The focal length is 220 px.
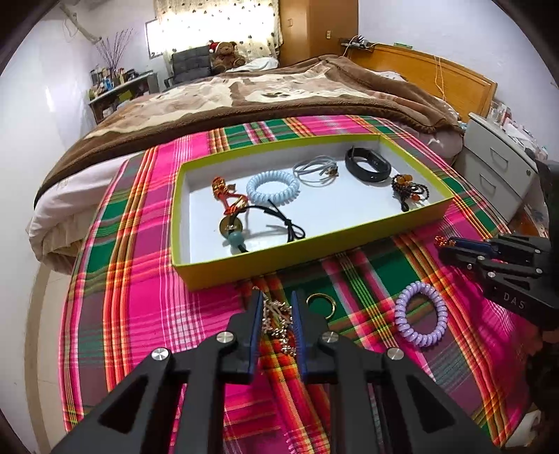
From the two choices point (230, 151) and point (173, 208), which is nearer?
point (173, 208)

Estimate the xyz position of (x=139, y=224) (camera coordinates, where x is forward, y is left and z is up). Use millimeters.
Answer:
(205, 153, 18)

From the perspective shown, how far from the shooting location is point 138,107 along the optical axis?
835 millimetres

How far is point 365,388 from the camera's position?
0.050 metres

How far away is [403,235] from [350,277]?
7.7 centimetres

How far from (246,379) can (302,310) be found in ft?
0.150

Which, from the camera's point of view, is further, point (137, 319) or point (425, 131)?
point (425, 131)

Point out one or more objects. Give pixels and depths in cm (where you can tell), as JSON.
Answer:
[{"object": "blue coil band", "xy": [273, 185]}, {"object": "black wristband", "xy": [367, 164]}, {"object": "yellow-green box lid", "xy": [280, 258], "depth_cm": 15.1}, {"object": "brown blanket", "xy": [245, 94], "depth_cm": 81.4}, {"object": "gold chain", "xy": [278, 321]}, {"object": "purple coil band", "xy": [421, 314]}]

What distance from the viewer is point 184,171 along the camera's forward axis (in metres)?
0.223

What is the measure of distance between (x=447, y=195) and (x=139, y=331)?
327mm

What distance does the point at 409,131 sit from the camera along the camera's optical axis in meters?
0.550

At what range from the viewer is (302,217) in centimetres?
19.7

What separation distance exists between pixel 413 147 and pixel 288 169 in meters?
0.260

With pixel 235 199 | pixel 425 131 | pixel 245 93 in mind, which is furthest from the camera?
pixel 245 93

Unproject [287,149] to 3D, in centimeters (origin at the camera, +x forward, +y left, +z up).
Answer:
(24.7, -1.4, 11.2)

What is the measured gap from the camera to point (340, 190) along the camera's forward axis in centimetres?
22.3

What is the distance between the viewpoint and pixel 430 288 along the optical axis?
0.456ft

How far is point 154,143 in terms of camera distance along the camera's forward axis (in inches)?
16.90
